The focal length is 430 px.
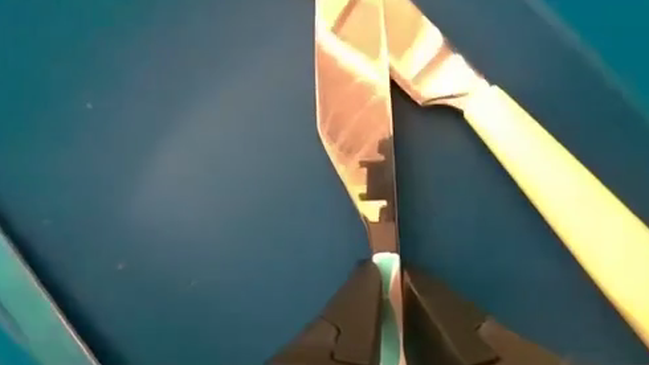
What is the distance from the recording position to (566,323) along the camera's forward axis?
0.313 feet

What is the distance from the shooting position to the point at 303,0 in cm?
10.6

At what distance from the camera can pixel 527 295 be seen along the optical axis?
3.82 inches

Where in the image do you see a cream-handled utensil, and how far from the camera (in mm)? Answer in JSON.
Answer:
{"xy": [586, 234], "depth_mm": 93}

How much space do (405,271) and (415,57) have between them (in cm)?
5.0

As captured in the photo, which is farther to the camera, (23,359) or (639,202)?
(23,359)

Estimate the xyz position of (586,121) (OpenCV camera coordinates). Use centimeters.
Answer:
(6.0, -1.4, 9.5)

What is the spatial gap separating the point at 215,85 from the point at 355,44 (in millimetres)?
36

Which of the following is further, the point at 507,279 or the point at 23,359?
the point at 23,359

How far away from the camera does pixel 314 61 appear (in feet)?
0.346

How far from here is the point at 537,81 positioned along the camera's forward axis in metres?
0.097

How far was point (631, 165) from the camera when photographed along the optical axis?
93 millimetres

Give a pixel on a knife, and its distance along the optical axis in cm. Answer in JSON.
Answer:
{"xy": [358, 109], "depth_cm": 10.4}

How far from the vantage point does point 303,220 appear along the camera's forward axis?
10.6cm

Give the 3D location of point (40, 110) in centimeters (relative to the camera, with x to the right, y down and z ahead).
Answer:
(-7.4, -1.9, 11.8)

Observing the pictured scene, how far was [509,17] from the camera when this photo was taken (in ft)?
0.323
